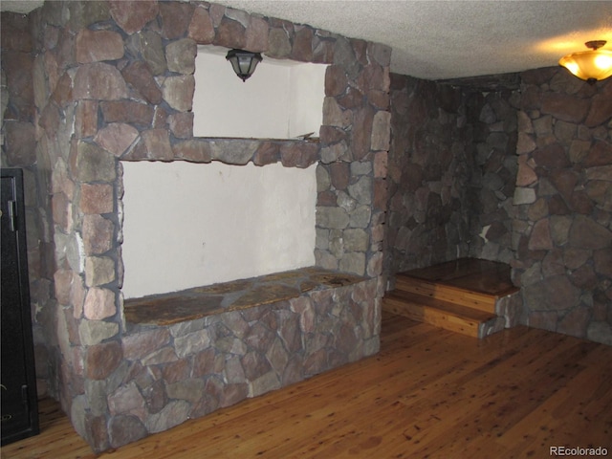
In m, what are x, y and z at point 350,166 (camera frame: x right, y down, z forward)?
(0.34, -0.47, 3.76)

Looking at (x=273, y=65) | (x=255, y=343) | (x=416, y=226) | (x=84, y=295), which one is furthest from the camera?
(x=416, y=226)

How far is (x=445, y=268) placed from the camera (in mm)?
5496

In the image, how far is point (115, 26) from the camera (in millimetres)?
2363

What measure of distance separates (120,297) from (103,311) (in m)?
0.10

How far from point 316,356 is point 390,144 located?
8.03ft

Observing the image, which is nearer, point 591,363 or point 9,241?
point 9,241

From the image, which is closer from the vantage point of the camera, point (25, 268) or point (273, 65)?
point (25, 268)

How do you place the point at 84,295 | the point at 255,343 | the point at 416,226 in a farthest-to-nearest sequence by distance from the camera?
the point at 416,226 → the point at 255,343 → the point at 84,295

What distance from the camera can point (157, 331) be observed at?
8.69ft

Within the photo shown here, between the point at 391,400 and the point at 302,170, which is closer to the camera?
the point at 391,400

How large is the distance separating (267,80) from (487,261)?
3606 millimetres

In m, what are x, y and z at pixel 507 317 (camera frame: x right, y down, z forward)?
(1.83, 0.81, 4.54)

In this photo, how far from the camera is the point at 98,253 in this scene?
245cm

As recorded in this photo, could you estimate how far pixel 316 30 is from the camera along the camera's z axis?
3.20m

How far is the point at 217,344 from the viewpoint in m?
2.90

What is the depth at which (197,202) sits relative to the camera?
3.36m

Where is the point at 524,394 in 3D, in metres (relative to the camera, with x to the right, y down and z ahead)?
(1.43, 1.08, 3.27)

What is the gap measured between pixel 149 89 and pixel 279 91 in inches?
56.8

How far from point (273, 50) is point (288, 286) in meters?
1.55

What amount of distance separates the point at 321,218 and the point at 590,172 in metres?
2.31

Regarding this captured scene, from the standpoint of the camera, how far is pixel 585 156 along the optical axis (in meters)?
4.21

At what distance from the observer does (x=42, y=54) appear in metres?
2.67
